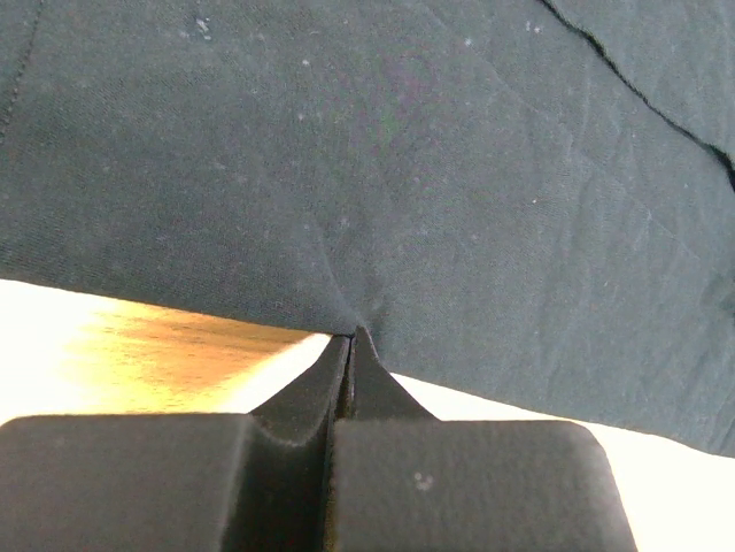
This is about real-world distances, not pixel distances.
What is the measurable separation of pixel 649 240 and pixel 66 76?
25.0 centimetres

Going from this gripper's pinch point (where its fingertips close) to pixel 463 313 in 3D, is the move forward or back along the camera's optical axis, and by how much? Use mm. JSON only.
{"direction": "forward", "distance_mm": 26}

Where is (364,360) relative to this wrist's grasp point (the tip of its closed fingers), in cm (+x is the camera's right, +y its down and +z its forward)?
(0.4, 0.3, -3.9)

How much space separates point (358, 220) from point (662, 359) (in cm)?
22.3

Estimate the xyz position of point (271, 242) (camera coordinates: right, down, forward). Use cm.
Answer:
(-2.9, -1.2, 13.1)

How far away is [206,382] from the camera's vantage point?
141mm

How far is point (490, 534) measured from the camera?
0.095 feet

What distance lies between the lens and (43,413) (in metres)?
0.123

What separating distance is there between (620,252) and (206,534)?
234mm

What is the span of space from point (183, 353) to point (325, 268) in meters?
0.050

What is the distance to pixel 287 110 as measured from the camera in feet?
0.409

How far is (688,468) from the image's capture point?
12.83 inches

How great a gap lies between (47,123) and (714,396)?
1.308 ft

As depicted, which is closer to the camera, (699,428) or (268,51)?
(268,51)

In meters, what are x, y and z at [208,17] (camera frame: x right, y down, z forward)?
(-0.040, -0.066, 0.111)

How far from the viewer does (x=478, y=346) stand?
185 mm

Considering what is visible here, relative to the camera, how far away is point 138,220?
115mm

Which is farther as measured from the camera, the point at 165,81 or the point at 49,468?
the point at 165,81

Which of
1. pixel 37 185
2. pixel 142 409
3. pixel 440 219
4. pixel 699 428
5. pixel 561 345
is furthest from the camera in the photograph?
pixel 699 428

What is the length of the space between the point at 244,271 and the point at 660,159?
20.9cm

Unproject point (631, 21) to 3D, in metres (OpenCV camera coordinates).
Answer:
(0.107, -0.107, 0.182)

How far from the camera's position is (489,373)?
194mm

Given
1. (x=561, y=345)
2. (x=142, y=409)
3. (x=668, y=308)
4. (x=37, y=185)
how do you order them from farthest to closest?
1. (x=668, y=308)
2. (x=561, y=345)
3. (x=142, y=409)
4. (x=37, y=185)

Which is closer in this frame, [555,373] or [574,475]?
[574,475]

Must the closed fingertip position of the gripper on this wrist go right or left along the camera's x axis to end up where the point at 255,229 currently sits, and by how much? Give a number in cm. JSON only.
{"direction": "left", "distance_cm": 2.7}

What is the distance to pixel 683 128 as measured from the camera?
0.219 metres

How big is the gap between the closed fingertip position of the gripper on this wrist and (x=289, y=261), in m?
0.032
